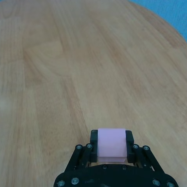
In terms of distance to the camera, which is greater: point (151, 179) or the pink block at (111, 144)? the pink block at (111, 144)
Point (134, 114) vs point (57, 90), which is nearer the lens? point (134, 114)
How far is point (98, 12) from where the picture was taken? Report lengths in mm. ~370 millimetres
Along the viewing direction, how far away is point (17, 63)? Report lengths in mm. ~288 millimetres
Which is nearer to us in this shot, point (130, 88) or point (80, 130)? point (80, 130)
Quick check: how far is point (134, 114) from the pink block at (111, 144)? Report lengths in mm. ~71 millimetres
